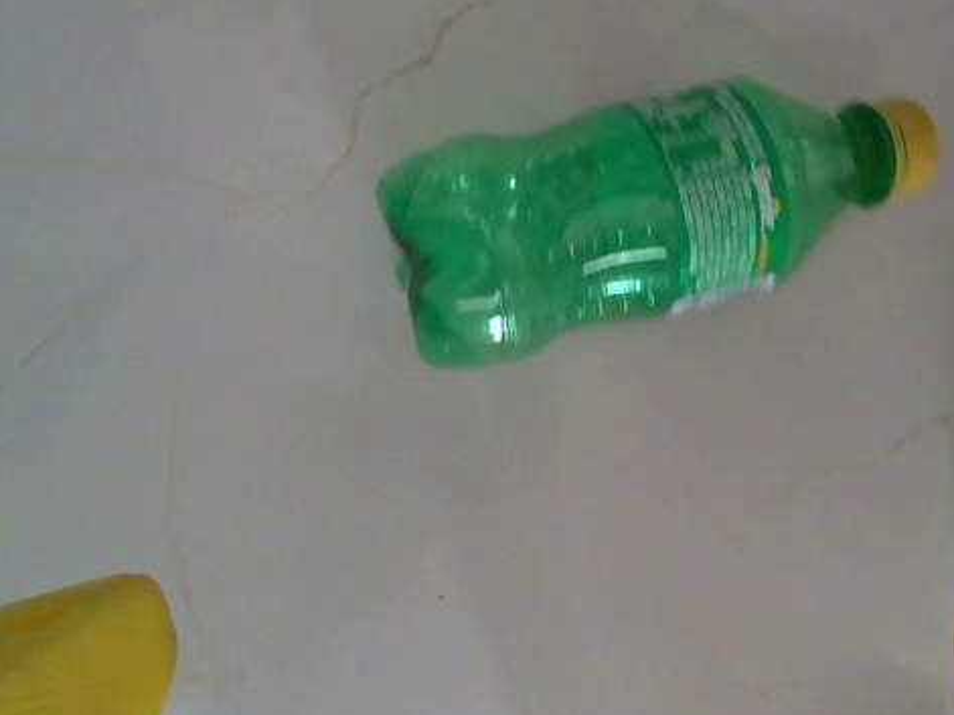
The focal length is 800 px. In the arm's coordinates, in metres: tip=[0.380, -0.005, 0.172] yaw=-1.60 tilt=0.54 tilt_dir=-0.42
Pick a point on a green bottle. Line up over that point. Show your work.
Green bottle: at (685, 199)
Spot straight below the gripper: (451, 458)
Offset right in the picture ≈ 0.053 m
Offset up in the picture ≈ 0.069 m
Picture right, in the arm's axes = (cos(yaw), sin(yaw)) = (cos(-1.60), sin(-1.60)) = (-0.029, -1.000)
Picture up, in the arm's axes = (-sin(yaw), cos(yaw)) = (1.000, -0.029)
Move = offset right · picture right + offset up · picture up = 0.053 · (-0.029, -1.000) + 0.069 · (1.000, -0.029) = (0.067, -0.055) m
Target = tip + move = (0.380, -0.005) + (0.067, -0.055) = (0.447, -0.060) m
Length of the move = √(0.067² + (-0.055)²) = 0.087 m
Lined up before moving (within 0.02 m)? 0.087 ≥ 0.02, so no
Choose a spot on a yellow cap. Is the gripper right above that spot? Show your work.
Yellow cap: at (910, 126)
Spot straight below the gripper: (451, 458)
Offset right in the picture ≈ 0.127 m
Offset up in the picture ≈ 0.095 m
Picture right, in the arm's axes = (cos(yaw), sin(yaw)) = (cos(-1.60), sin(-1.60)) = (-0.029, -1.000)
Picture up, in the arm's axes = (-sin(yaw), cos(yaw)) = (1.000, -0.029)
Move = offset right · picture right + offset up · picture up = 0.127 · (-0.029, -1.000) + 0.095 · (1.000, -0.029) = (0.091, -0.130) m
Target = tip + move = (0.380, -0.005) + (0.091, -0.130) = (0.471, -0.135) m
Length of the move = √(0.091² + (-0.130)²) = 0.159 m
Lined up (within 0.02 m)? 0.159 ≥ 0.02, so no
